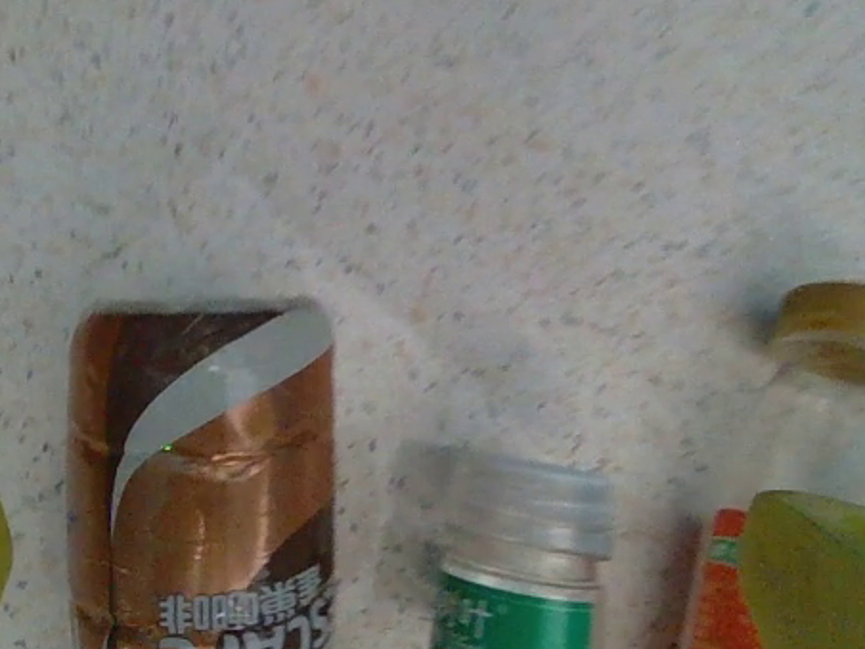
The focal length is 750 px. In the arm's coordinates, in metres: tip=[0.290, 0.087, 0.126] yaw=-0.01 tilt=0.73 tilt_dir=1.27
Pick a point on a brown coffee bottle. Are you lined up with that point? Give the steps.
Brown coffee bottle: at (203, 502)
Spot straight below the gripper: (300, 485)
Error right in the image ≈ -0.019 m
Error up in the image ≈ -0.002 m
Image right, in the arm's axes = (cos(yaw), sin(yaw)) = (cos(-0.01), sin(-0.01)) = (1.000, -0.010)
Image up, in the arm's axes = (-sin(yaw), cos(yaw)) = (0.010, 1.000)
Move = error right × image right + error up × image up = -0.019 × (1.000, -0.010) + (-0.002) × (0.010, 1.000) = (-0.019, -0.002) m
New position = tip + move = (0.290, 0.087) + (-0.019, -0.002) = (0.271, 0.085) m
Distance to move = √((-0.019)² + (-0.002)²) = 0.019 m
Lined up (within 0.02 m)? 0.019 < 0.02, so yes
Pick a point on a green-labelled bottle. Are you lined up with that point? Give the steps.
Green-labelled bottle: at (515, 582)
Spot straight below the gripper: (300, 485)
Error right in the image ≈ 0.051 m
Error up in the image ≈ -0.022 m
Image right, in the arm's axes = (cos(yaw), sin(yaw)) = (cos(-0.01), sin(-0.01)) = (1.000, -0.010)
Image up, in the arm's axes = (-sin(yaw), cos(yaw)) = (0.010, 1.000)
Move = error right × image right + error up × image up = 0.051 × (1.000, -0.010) + (-0.022) × (0.010, 1.000) = (0.051, -0.023) m
New position = tip + move = (0.290, 0.087) + (0.051, -0.023) = (0.341, 0.064) m
Distance to move = √(0.051² + (-0.023)²) = 0.056 m
Lined up (within 0.02 m)? 0.056 ≥ 0.02, so no
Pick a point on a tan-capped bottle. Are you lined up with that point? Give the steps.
Tan-capped bottle: at (846, 355)
Spot straight below the gripper: (300, 485)
Error right in the image ≈ 0.157 m
Error up in the image ≈ 0.032 m
Image right, in the arm's axes = (cos(yaw), sin(yaw)) = (cos(-0.01), sin(-0.01)) = (1.000, -0.010)
Image up, in the arm's axes = (-sin(yaw), cos(yaw)) = (0.010, 1.000)
Move = error right × image right + error up × image up = 0.157 × (1.000, -0.010) + 0.032 × (0.010, 1.000) = (0.157, 0.030) m
New position = tip + move = (0.290, 0.087) + (0.157, 0.030) = (0.447, 0.117) m
Distance to move = √(0.157² + 0.030²) = 0.160 m
Lined up (within 0.02 m)? 0.160 ≥ 0.02, so no
